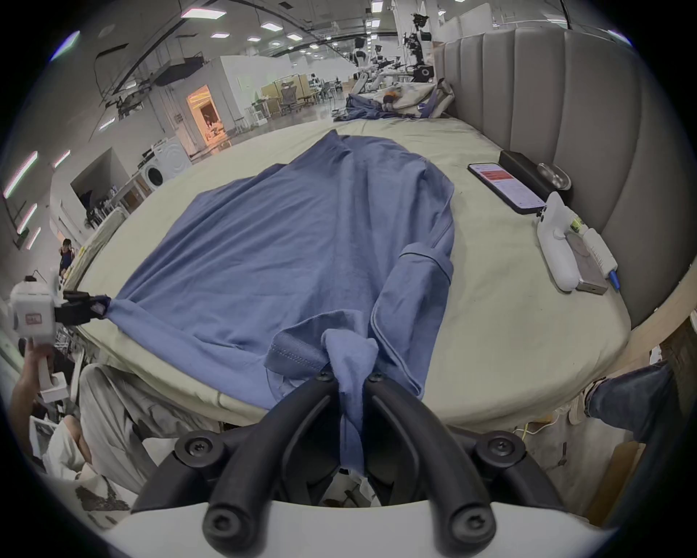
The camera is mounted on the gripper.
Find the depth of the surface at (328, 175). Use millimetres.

Looks like 351 mm.

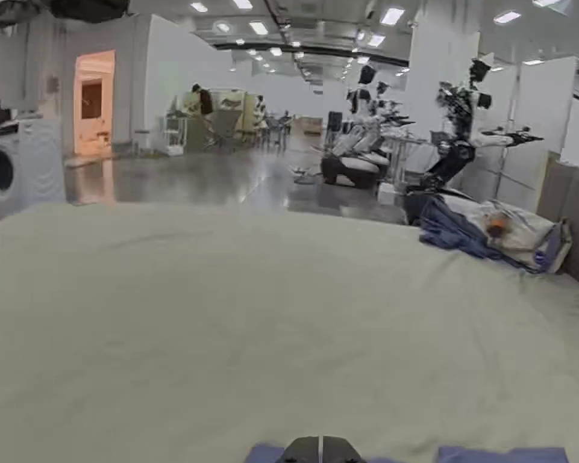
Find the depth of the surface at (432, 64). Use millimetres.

Looks like 5440 mm.

